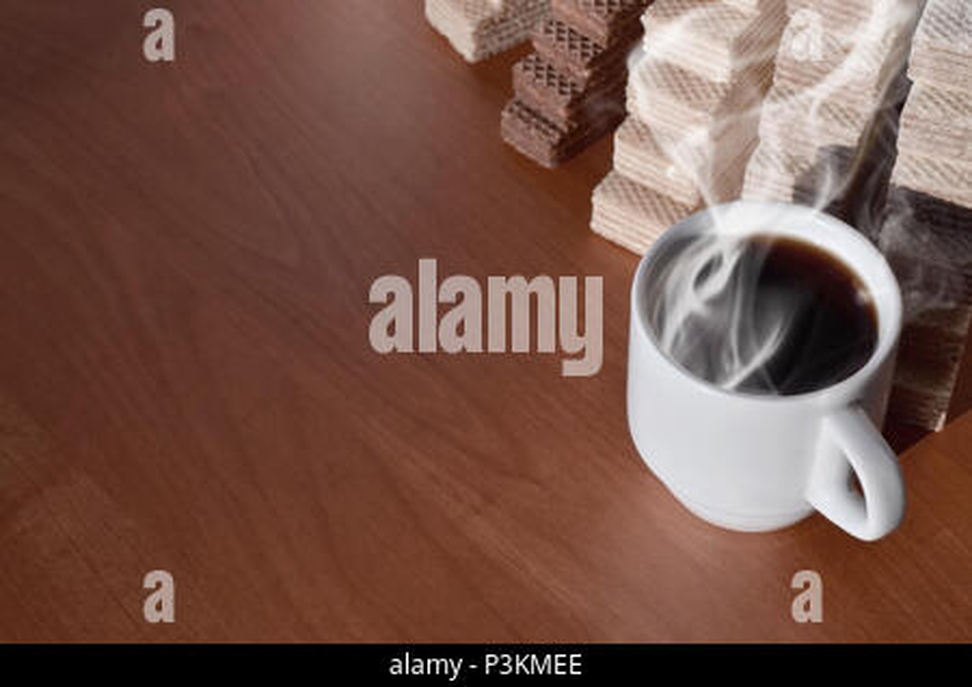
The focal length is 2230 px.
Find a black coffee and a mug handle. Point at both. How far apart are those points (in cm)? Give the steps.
Black coffee: at (763, 314), depth ≈ 68.9 cm
Mug handle: at (869, 469), depth ≈ 63.9 cm
Difference in the image plane ≈ 5.1 cm
Depth difference = 68.9 - 63.9 = 5.0 cm
Total distance = √(difference in the image plane² + depth difference²) = √(5.1² + 5.0²) = 7.1 cm
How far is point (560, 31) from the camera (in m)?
0.78
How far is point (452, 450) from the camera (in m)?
0.73
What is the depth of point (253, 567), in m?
0.70
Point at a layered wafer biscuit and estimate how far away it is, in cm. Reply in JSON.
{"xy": [681, 163], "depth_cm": 75.4}
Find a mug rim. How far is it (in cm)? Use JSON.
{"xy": [791, 217], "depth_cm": 69.7}
